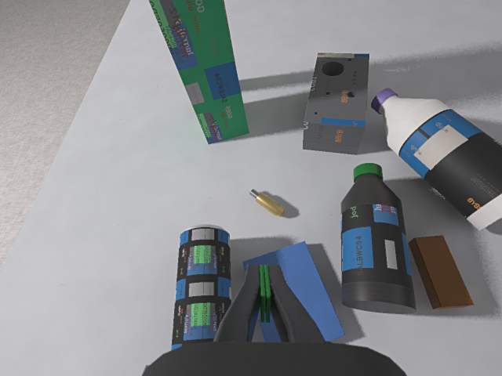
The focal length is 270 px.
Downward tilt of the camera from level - 58 deg
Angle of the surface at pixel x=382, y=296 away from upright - 84 deg
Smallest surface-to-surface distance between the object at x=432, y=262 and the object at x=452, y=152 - 1 inch
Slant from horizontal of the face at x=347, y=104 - 0 deg
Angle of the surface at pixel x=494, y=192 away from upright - 46 deg
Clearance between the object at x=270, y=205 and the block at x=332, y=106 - 3 inches
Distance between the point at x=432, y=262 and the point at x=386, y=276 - 3 inches
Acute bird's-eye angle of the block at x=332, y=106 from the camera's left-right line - 76 deg
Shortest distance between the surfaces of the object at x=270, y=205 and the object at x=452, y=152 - 6 inches
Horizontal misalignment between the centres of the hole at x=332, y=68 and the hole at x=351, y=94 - 2 inches
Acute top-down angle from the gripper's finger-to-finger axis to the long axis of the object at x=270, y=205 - 42 deg
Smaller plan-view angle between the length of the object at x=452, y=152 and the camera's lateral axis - 64 deg
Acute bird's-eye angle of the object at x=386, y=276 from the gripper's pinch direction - 82 deg
